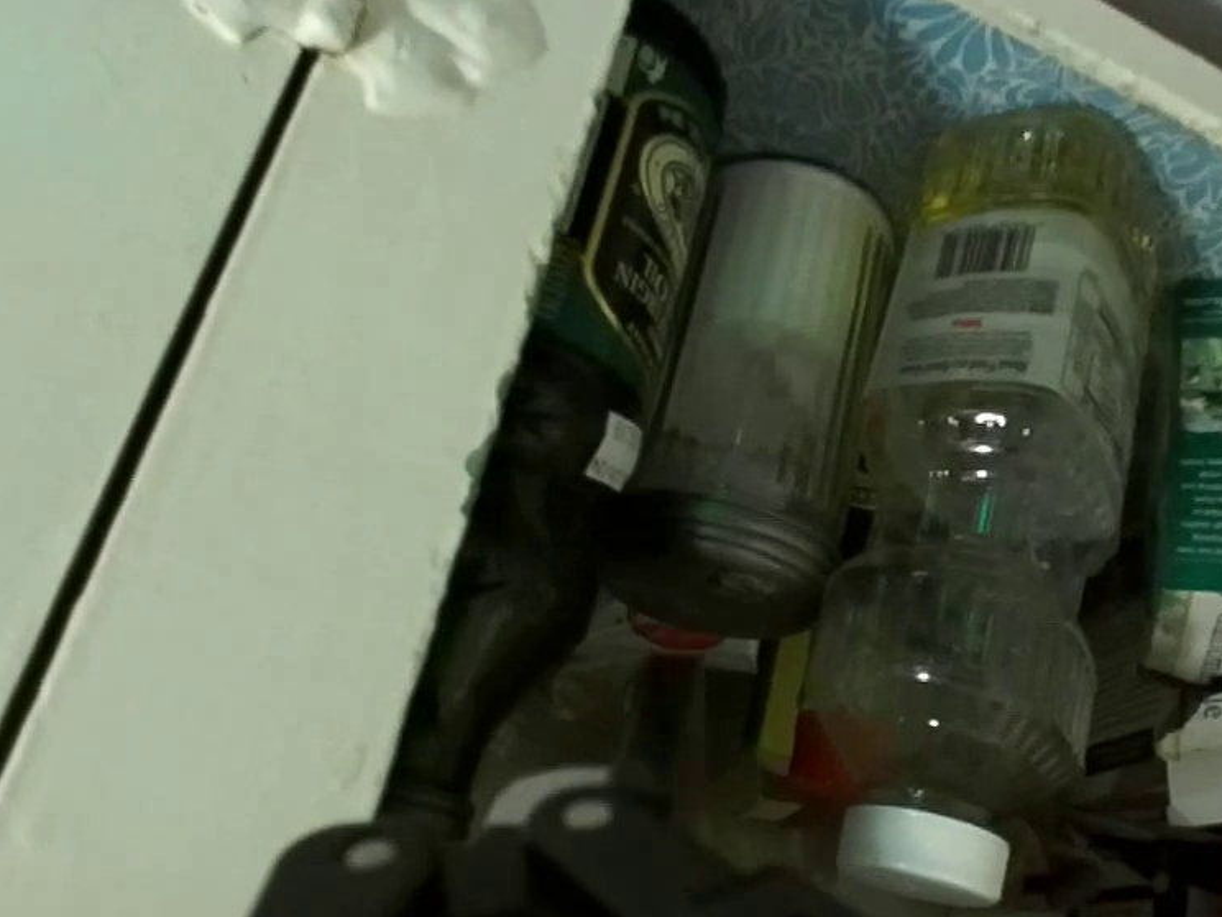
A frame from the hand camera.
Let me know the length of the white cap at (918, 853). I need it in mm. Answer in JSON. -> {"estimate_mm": 39}
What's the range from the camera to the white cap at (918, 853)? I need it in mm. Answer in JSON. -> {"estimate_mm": 275}
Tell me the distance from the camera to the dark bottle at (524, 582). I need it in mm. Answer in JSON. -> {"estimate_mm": 276}
